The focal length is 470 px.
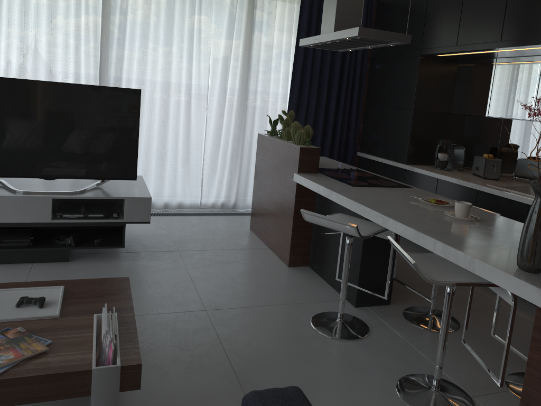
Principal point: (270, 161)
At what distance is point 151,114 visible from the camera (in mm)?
4856

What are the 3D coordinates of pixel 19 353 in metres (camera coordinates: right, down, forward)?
(-0.88, 0.67, 1.64)

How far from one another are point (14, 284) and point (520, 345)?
2.79 metres

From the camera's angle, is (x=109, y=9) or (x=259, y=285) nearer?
(x=259, y=285)

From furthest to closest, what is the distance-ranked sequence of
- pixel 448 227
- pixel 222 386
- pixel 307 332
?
pixel 307 332, pixel 448 227, pixel 222 386

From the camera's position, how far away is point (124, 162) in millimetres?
3569

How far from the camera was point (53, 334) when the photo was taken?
5.90 feet

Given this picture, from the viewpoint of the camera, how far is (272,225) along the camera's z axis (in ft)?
13.4

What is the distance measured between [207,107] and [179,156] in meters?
0.61

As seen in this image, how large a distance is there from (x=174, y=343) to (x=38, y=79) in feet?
10.5

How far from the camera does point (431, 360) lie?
2.51 m

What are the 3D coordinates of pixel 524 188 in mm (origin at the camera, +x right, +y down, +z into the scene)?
(2170, 232, 3989)

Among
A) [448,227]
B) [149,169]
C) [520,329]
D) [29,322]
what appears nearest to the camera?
[29,322]

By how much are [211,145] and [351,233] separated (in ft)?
9.70

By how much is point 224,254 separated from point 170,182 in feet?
4.91

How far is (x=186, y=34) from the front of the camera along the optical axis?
193 inches

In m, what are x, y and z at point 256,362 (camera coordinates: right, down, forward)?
(-0.07, 1.01, 2.34)

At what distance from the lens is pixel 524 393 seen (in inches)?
65.2

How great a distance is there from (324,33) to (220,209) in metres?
2.37

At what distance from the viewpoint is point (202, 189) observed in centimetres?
518

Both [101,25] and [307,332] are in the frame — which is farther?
[101,25]

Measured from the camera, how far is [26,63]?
4.43m
